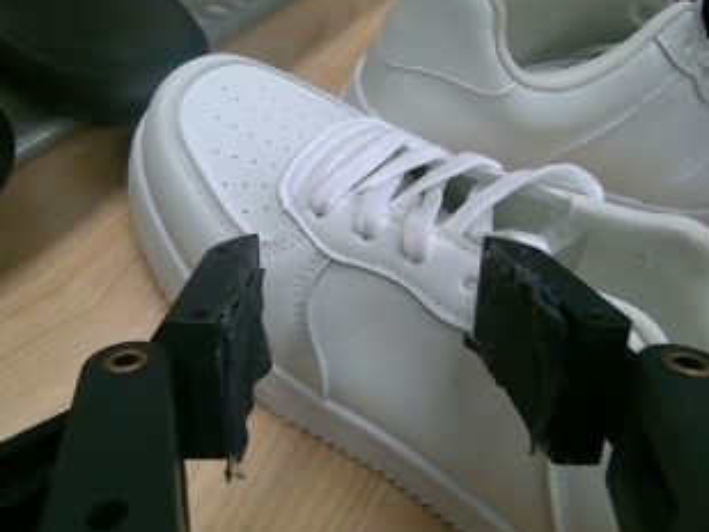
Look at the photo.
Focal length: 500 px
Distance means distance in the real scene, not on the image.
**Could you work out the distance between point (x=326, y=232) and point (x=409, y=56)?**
107 millimetres

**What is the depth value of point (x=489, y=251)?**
103 millimetres

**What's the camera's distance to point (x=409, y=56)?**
213 millimetres

